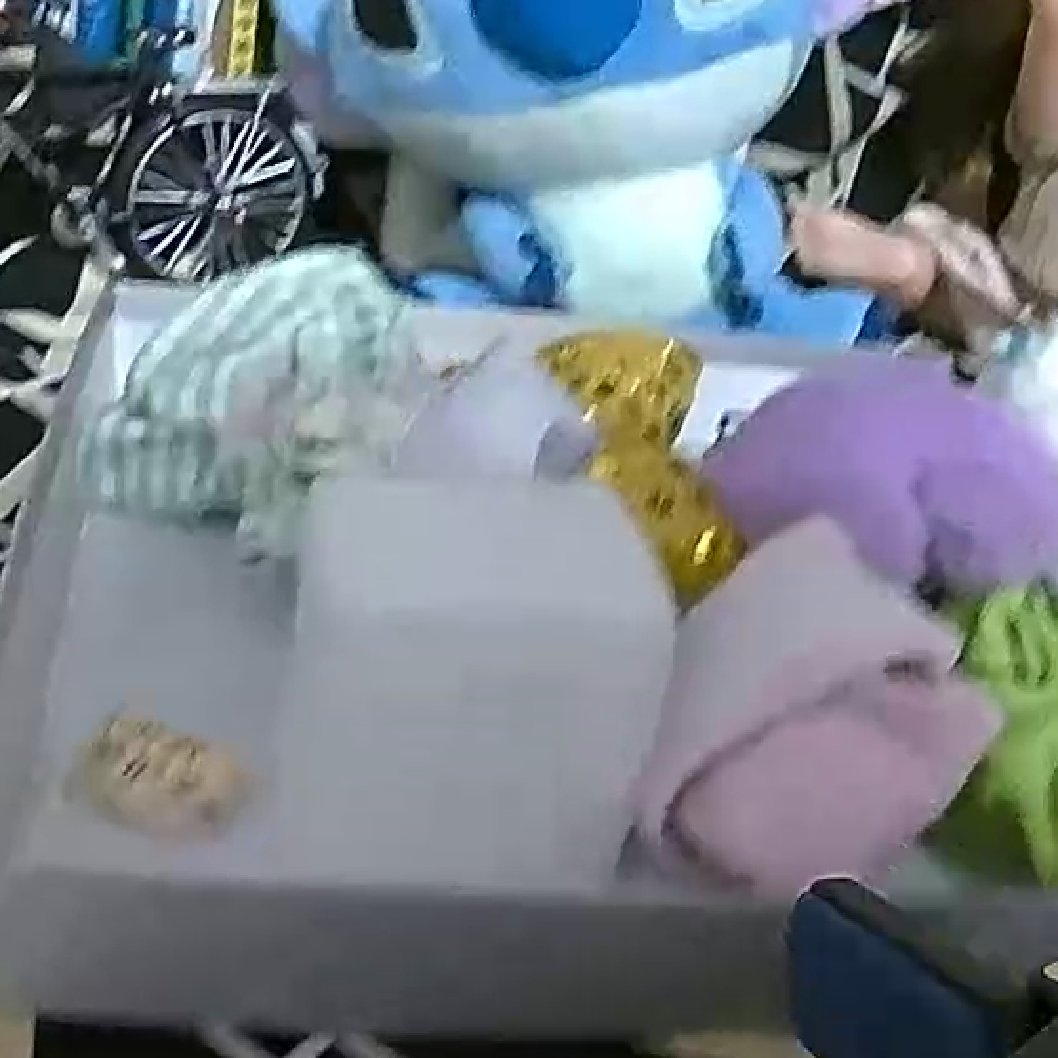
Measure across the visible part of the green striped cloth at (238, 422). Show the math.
True size ≈ 8.1 cm
Edge pixels: (145, 514), (386, 278)
Apparent size = √((386 - 145)² + (514 - 278)²) = 337 px
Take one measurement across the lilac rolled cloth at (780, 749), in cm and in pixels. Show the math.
True size ≈ 6.1 cm
Edge pixels: (680, 858), (917, 602)
Apparent size = √((917 - 680)² + (858 - 602)²) = 349 px
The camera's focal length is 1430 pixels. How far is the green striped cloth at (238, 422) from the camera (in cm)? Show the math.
Distance = focal length · true size / apparent size = 1430 · 8.1 / 337 = 34.4 cm
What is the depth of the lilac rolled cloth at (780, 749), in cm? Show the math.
Distance = focal length · true size / apparent size = 1430 · 6.1 / 349 = 25.0 cm
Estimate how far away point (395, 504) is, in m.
0.240
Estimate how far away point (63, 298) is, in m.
0.464
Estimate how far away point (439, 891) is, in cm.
20.1
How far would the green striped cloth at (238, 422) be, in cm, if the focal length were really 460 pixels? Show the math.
Distance = focal length · true size / apparent size = 460 · 8.1 / 337 = 11.1 cm
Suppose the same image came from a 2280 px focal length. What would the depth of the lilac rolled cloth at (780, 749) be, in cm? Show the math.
Distance = focal length · true size / apparent size = 2280 · 6.1 / 349 = 39.9 cm
